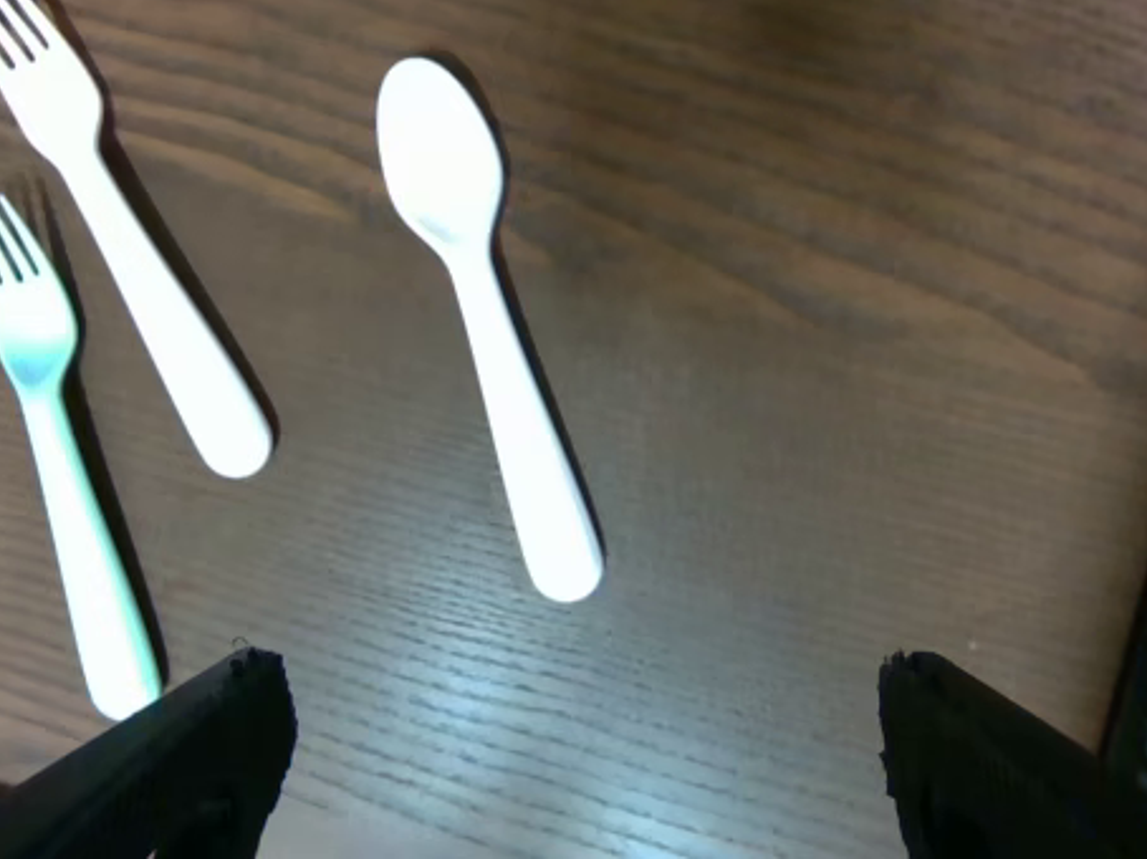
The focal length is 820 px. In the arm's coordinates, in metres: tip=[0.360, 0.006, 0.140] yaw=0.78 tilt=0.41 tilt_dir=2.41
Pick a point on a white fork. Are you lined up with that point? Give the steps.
White fork: pixel (41, 74)
Going straight down, the gripper lands at: (584, 499)
Gap right in the picture ≈ -0.161 m
Gap up in the picture ≈ 0.123 m
Picture right, in the arm's axes = (cos(yaw), sin(yaw)) = (cos(0.78), sin(0.78)) = (0.711, 0.703)
Picture up, in the arm's axes = (-sin(yaw), cos(yaw)) = (-0.703, 0.711)
Move = gap right * picture right + gap up * picture up = -0.161 * (0.711, 0.703) + 0.123 * (-0.703, 0.711) = (-0.201, -0.026) m
New position = tip + move = (0.360, 0.006) + (-0.201, -0.026) = (0.159, -0.020) m
Length of the move = sqrt((-0.201)^2 + (-0.026)^2) = 0.203 m
Lined up (within 0.02 m)? 0.203 >= 0.02, so no
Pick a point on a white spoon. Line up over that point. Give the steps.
White spoon: pixel (438, 147)
Going straight down, the gripper lands at: (584, 499)
Gap right in the picture ≈ -0.043 m
Gap up in the picture ≈ 0.100 m
Picture right, in the arm's axes = (cos(yaw), sin(yaw)) = (cos(0.78), sin(0.78)) = (0.711, 0.703)
Picture up, in the arm's axes = (-sin(yaw), cos(yaw)) = (-0.703, 0.711)
Move = gap right * picture right + gap up * picture up = -0.043 * (0.711, 0.703) + 0.100 * (-0.703, 0.711) = (-0.101, 0.041) m
New position = tip + move = (0.360, 0.006) + (-0.101, 0.041) = (0.259, 0.047) m
Length of the move = sqrt((-0.101)^2 + 0.041^2) = 0.109 m
Lined up before the move (within 0.02 m)? 0.109 >= 0.02, so no
